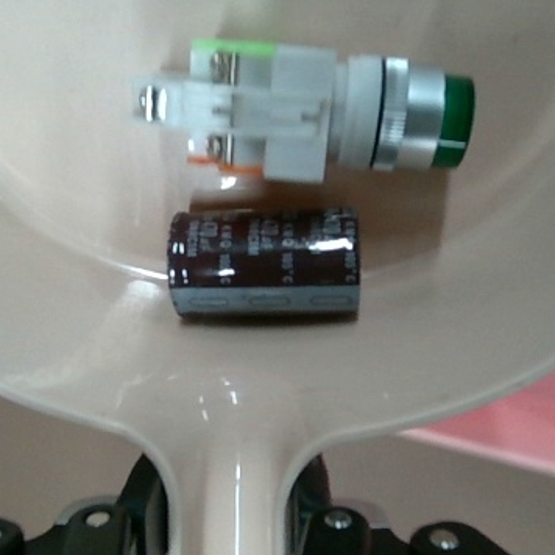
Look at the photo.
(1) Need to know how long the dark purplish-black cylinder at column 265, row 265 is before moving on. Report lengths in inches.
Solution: around 2 inches
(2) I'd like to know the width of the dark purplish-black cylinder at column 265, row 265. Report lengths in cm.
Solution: Just about 3 centimeters.
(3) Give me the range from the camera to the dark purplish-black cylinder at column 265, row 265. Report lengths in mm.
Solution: The camera is 172 millimeters from the dark purplish-black cylinder at column 265, row 265.
